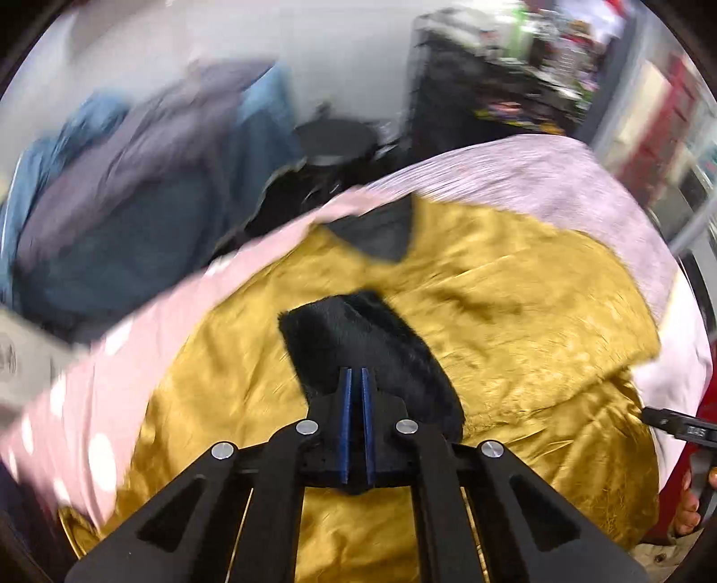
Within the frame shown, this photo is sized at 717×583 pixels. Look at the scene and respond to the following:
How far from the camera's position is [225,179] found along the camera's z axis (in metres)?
0.624

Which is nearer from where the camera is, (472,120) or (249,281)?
(249,281)

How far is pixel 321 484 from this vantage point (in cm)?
6.1

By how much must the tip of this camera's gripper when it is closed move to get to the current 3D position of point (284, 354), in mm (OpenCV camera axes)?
(-60, 7, 93)

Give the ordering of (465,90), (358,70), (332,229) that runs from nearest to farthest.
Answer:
(332,229) → (465,90) → (358,70)

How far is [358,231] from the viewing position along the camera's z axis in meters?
0.287

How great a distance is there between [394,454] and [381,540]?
140 millimetres

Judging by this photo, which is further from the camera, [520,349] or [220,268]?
[220,268]

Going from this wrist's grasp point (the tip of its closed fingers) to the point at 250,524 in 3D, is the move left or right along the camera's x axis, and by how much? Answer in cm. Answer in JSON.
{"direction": "left", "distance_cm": 2.1}

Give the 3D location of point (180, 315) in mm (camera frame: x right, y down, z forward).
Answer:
(-229, 14, 307)

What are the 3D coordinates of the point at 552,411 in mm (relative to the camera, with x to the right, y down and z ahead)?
(165, 91, 177)

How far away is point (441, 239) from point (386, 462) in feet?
0.834

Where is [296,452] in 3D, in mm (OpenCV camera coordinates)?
(-15, 37, 62)

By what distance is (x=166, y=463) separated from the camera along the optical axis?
172mm

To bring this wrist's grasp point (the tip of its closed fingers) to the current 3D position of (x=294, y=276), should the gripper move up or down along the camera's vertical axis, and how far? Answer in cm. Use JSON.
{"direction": "up", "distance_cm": 6.1}

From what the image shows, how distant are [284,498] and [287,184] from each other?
905 millimetres

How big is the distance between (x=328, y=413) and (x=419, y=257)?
213 millimetres

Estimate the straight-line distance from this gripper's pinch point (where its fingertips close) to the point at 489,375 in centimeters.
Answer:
13.2

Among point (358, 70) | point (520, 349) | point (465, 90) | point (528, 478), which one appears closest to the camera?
point (528, 478)

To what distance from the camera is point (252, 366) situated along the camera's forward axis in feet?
0.718

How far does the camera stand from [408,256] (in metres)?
0.267

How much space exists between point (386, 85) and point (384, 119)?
0.652ft

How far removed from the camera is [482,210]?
293 millimetres

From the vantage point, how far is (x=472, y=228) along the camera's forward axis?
0.280 meters

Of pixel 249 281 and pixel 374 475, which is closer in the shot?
pixel 374 475

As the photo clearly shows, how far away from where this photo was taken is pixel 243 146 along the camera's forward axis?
0.581 metres

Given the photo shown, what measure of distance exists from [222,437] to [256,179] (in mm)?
713
